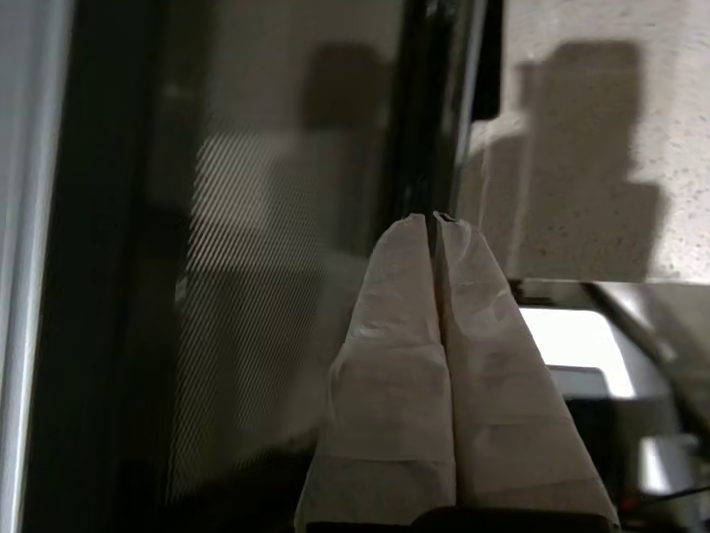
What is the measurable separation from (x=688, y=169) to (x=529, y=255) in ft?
0.313

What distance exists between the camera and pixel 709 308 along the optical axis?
1006 millimetres

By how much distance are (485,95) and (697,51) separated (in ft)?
0.374

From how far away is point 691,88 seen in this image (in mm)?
297

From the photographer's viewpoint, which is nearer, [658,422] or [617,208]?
[617,208]

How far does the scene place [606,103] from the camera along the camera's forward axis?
1.033ft

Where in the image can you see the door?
[250, 256]

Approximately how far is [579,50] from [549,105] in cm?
3.4

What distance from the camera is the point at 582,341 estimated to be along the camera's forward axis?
0.887 m

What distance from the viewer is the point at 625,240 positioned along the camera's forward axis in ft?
1.024

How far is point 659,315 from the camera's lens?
3.422ft

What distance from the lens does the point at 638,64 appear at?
0.307 m

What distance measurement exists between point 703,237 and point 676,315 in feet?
2.785

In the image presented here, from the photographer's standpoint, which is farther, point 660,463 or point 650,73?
point 660,463

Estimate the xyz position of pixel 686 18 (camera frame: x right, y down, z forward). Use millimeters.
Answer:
(177, -133, 297)

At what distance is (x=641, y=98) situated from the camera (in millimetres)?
307

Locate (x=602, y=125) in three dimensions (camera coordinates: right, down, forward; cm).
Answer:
(13.9, -7.9, 31.6)
